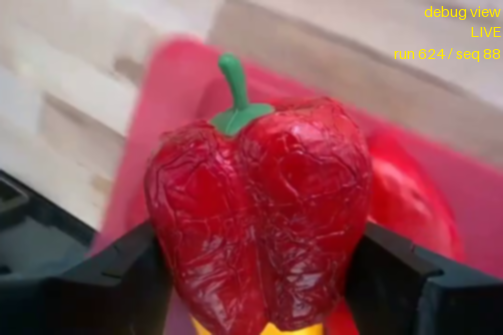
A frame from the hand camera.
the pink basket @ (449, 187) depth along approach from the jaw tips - 7.8 cm
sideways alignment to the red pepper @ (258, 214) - left by 0.3 cm
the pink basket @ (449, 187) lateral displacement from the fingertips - right by 12.8 cm
